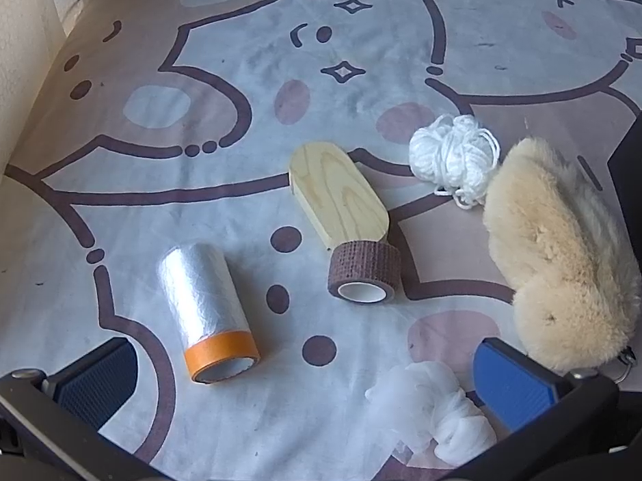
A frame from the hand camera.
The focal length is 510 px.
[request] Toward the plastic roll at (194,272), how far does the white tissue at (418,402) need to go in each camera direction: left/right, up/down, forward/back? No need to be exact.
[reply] 129 mm left, then 68 mm up, then 39 mm forward
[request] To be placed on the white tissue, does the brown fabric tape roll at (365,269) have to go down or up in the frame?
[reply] down
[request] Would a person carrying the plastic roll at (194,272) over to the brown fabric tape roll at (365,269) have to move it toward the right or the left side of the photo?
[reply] right
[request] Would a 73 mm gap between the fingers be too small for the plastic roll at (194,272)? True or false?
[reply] false
